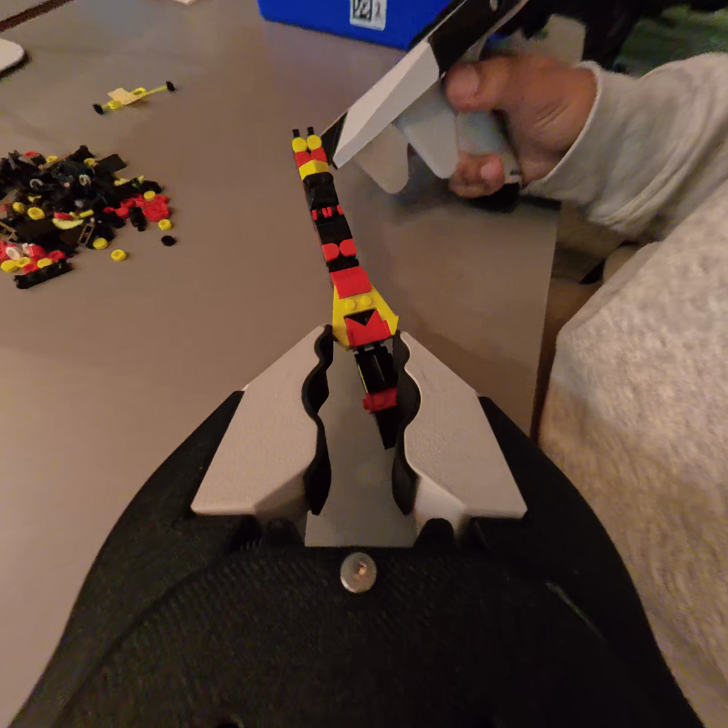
<question>In this photo, does the point at x=441, y=165 lie less than 3 in from the point the shot was taken from? Answer yes or no.</question>
<answer>No.</answer>
<question>In this photo, does the point at x=354, y=484 lie less than 13 in from the point the shot was taken from? Answer yes or no.</question>
<answer>Yes.</answer>
<question>In this photo, does the point at x=682, y=443 lie less than 9.6 in from the point the shot was taken from? Answer yes or no.</question>
<answer>Yes.</answer>
<question>In this photo, does the point at x=600, y=51 lie less than 110 in from the point the shot was taken from? Answer yes or no.</question>
<answer>Yes.</answer>
<question>In this photo, does the point at x=18, y=351 lie less than 20 in from the point the shot was taken from? Answer yes or no.</question>
<answer>Yes.</answer>
<question>In this photo, does the point at x=239, y=135 lie less than 4.8 in from the point the shot was taken from? Answer yes or no.</question>
<answer>No.</answer>
